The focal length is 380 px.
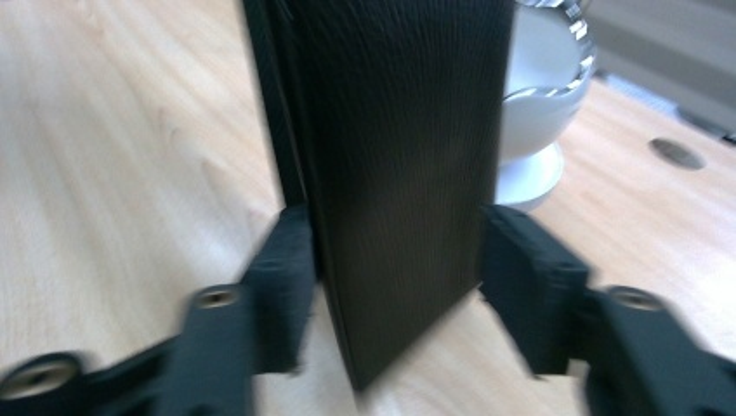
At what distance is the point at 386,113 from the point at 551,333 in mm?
61

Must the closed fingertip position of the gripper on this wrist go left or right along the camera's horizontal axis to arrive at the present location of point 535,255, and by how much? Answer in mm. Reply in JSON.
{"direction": "right", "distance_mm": 24}

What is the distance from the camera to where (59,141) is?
23.9cm

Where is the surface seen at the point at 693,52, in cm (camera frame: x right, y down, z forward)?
(92.6, -44.0, 106.5)

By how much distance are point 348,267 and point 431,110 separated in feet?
0.165

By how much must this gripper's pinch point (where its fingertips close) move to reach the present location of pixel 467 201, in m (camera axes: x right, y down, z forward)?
(0.033, -0.009, 0.044)

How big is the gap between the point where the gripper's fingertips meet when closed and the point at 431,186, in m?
0.023

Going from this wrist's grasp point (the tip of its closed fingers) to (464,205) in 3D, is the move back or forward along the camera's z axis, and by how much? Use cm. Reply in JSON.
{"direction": "forward", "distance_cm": 4.3}

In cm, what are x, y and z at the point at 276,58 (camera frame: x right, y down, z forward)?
(-1.8, -3.0, 7.6)

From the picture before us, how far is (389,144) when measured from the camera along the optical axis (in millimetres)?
98

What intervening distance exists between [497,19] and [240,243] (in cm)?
16.3

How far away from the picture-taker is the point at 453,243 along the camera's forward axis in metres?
0.160

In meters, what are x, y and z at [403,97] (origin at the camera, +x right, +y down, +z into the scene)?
(0.009, -0.028, 0.096)

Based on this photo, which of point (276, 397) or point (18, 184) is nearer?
point (276, 397)

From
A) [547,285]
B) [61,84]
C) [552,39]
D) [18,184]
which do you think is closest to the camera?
[547,285]

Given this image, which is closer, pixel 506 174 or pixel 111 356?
pixel 111 356

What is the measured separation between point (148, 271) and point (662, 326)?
0.202m

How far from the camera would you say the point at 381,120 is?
0.093 metres

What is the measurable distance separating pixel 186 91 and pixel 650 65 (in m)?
1.371

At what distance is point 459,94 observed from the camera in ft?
0.388

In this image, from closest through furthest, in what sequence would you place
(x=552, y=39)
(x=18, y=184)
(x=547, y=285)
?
(x=547, y=285)
(x=18, y=184)
(x=552, y=39)

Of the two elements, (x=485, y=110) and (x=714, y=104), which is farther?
(x=714, y=104)

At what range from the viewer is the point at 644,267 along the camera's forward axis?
250 mm

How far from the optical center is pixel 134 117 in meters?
0.269

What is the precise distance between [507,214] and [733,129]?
140.9 centimetres

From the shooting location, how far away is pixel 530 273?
7.5cm

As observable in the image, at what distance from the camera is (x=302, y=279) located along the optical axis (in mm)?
79
